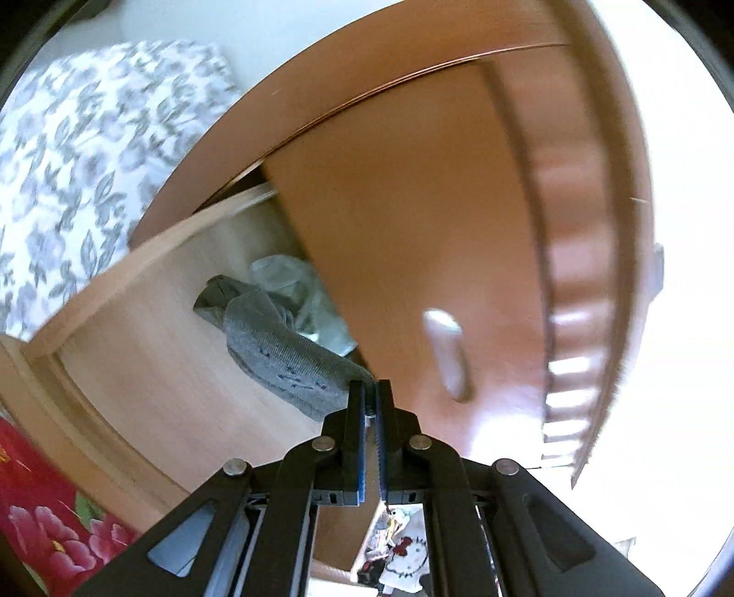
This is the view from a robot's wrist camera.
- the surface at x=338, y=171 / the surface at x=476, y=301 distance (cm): 10
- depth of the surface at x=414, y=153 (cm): 12
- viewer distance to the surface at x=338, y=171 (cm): 13
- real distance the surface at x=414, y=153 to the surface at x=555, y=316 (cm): 12
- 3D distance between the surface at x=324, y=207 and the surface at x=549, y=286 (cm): 13
